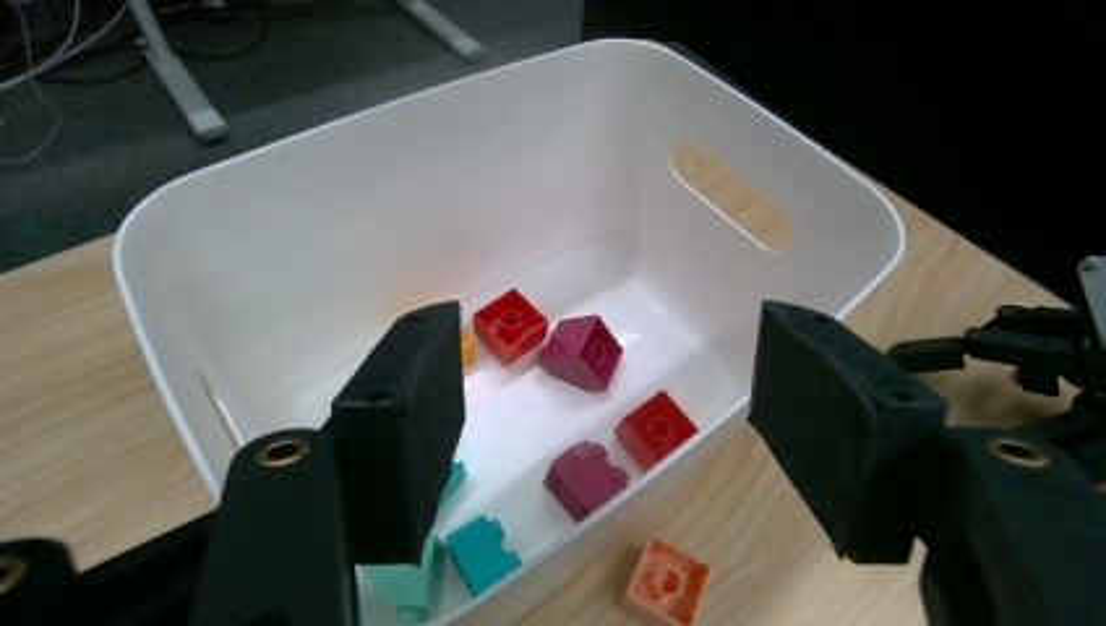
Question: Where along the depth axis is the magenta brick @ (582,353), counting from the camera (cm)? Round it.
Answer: I'd say 31 centimeters.

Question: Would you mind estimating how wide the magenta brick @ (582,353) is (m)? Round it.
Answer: Around 0.04 meters across.

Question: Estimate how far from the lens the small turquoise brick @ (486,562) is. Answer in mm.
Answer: 249 millimeters.

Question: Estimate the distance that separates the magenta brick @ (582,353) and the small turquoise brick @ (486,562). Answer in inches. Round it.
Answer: It's about 5 inches.

